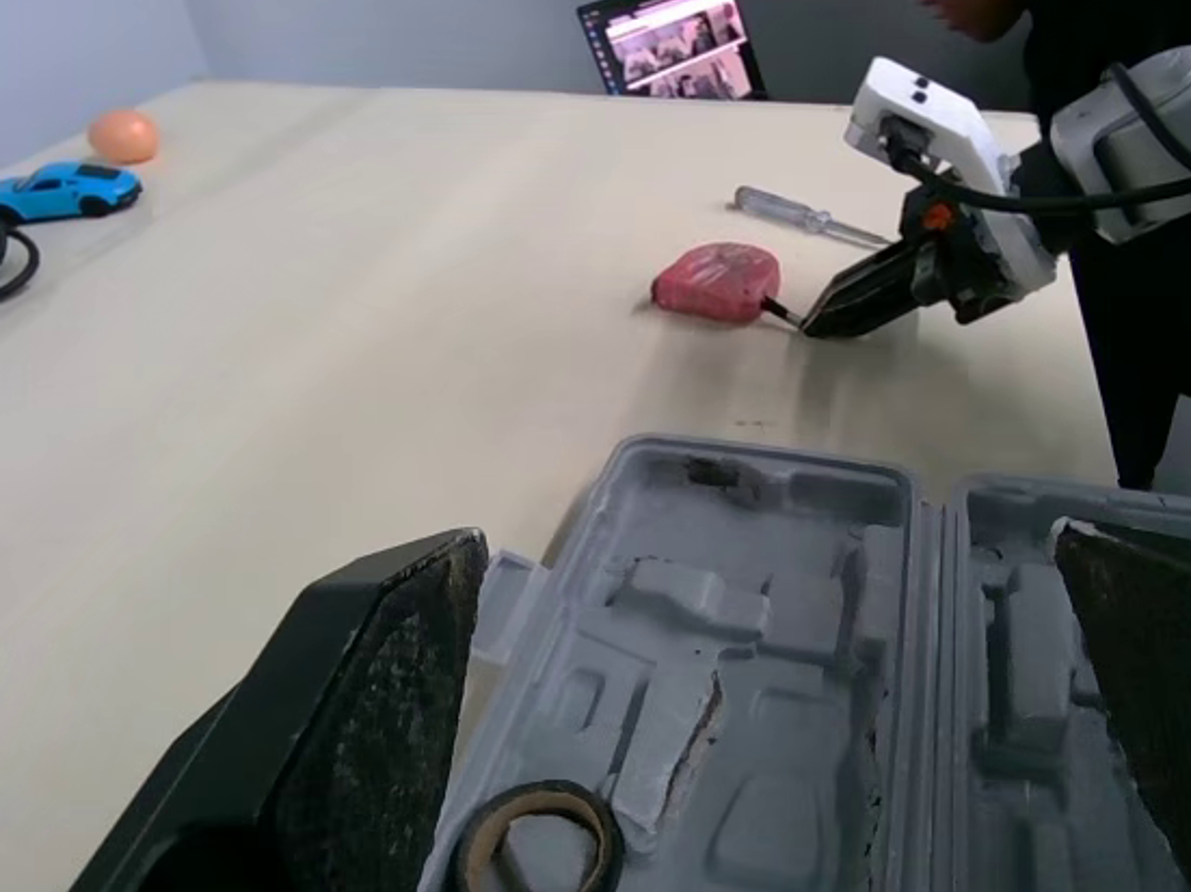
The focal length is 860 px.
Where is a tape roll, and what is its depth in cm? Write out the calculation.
Position in the image: (569, 802)
Edge pixels: (454, 884), (624, 842)
Size in pixels = √((624 − 454)² + (884 − 842)²) = 175 px
Actual size ≈ 4.3 cm
Distance = focal length × actual size ÷ size in pixels = 860 × 4.3 ÷ 175 = 21.1 cm
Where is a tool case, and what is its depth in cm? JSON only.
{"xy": [818, 683], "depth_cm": 26.0}
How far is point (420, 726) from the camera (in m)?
0.079
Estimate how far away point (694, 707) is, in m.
0.254
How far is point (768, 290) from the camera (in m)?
0.448
